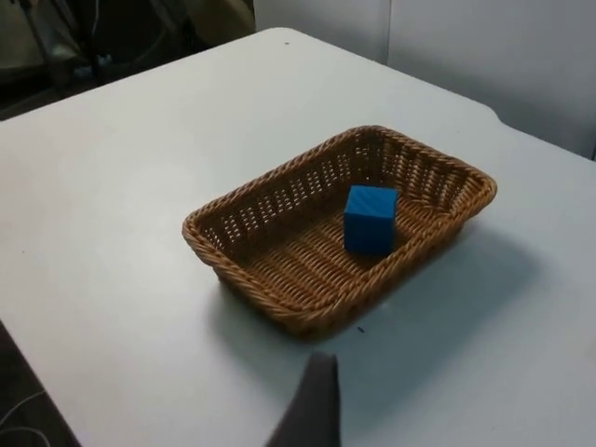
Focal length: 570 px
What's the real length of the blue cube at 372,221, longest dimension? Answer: Around 2.9 in long.
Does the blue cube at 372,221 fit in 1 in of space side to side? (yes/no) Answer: No.
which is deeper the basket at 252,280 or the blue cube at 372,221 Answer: The blue cube is further.
